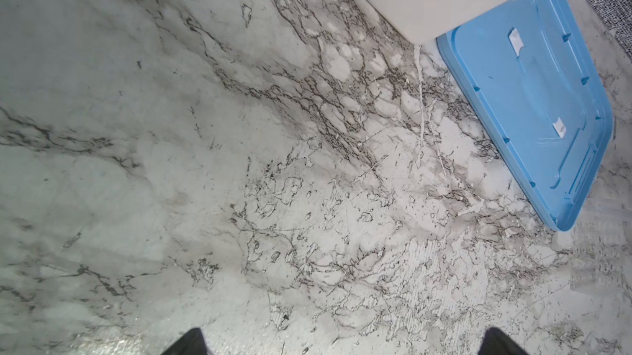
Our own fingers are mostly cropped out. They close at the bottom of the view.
Q: Would the hand remain short of the blue lid following a 20 cm forward move along its axis? Reply YES or NO.
A: YES
Q: Which way should I jog the tool to line it up with the blue lid, left or right?
A: Right
